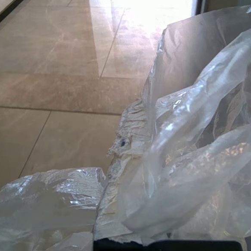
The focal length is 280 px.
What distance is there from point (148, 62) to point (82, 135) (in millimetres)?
558

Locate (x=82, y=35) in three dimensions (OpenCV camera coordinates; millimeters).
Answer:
(-250, -512, 1590)

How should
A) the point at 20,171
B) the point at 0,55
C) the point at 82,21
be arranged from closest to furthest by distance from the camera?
the point at 20,171, the point at 0,55, the point at 82,21

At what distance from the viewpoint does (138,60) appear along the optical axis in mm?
1388

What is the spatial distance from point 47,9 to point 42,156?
1.311m

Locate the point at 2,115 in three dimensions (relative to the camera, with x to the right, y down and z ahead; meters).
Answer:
(-0.494, -0.038, 1.115)

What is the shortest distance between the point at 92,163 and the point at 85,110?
27.3 centimetres

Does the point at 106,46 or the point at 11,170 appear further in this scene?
the point at 106,46

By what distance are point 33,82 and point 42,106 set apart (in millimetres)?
186

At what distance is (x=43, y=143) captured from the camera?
1003mm

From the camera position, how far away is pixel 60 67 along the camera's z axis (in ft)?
4.469

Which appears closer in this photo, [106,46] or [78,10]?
[106,46]

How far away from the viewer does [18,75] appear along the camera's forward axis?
1322 millimetres

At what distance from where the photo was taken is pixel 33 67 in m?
1.369

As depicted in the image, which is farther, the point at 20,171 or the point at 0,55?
the point at 0,55

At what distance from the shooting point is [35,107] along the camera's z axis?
1.149 metres

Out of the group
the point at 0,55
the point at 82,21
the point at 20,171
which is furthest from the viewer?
the point at 82,21

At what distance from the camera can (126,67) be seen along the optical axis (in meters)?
1.346

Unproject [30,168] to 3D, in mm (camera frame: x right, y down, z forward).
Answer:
(-317, 142, 924)

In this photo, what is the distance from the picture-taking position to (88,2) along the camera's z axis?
6.462 feet

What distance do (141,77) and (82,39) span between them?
0.498m

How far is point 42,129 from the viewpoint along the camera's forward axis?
1.051 m

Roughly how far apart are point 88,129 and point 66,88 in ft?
0.918
